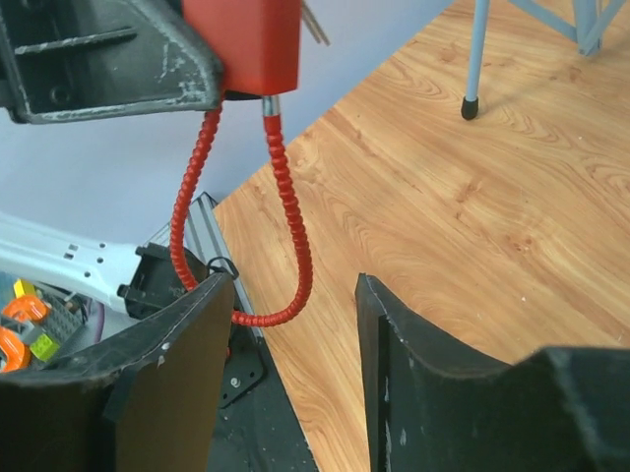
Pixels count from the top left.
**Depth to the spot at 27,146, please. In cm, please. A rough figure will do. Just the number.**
60

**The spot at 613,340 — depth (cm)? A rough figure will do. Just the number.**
32

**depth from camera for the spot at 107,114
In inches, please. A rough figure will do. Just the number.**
5

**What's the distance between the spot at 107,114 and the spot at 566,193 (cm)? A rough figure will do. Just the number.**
40

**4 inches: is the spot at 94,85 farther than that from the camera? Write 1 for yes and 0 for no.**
1

